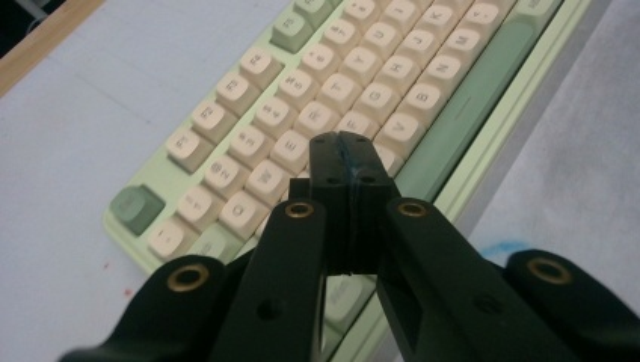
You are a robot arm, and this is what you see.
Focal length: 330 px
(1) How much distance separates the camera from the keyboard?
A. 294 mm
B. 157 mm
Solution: B
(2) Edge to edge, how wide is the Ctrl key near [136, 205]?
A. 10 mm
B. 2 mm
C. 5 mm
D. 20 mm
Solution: D
